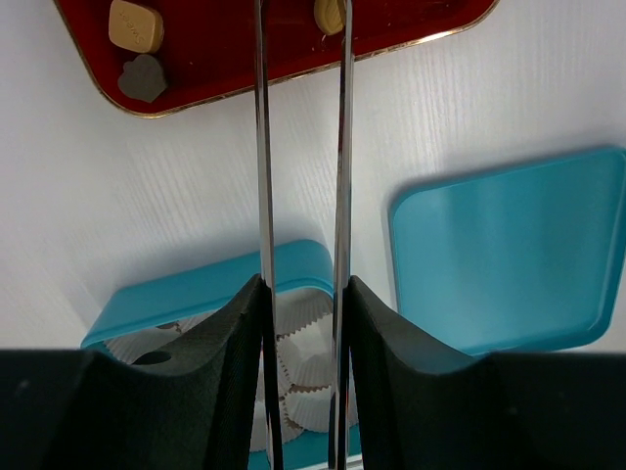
If the gripper's shell got scuffed by the blue lid at (x=510, y=257), which side, left or right in the camera's view, would the scuff least likely be on? left
Assuming grippers parked at each side edge of the image and the closer one picks things up, will the right gripper pick up the red tray at (x=205, y=54)? no
